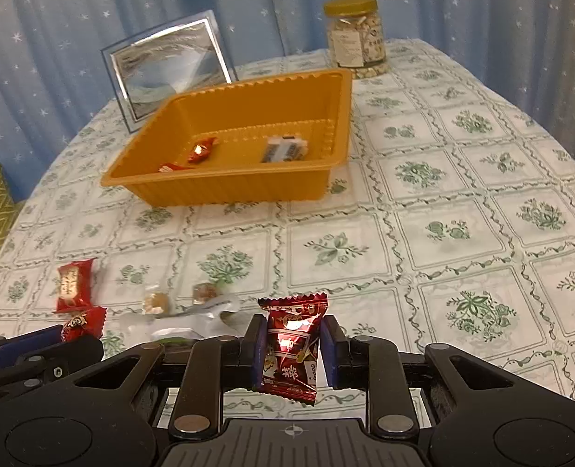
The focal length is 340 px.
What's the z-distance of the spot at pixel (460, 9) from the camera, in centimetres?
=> 69.3
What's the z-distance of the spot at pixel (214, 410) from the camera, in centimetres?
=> 6.1
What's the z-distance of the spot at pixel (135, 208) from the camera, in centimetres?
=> 40.9
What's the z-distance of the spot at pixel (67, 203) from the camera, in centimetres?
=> 46.4
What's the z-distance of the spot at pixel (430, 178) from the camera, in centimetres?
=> 33.4
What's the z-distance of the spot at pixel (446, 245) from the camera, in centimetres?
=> 26.8
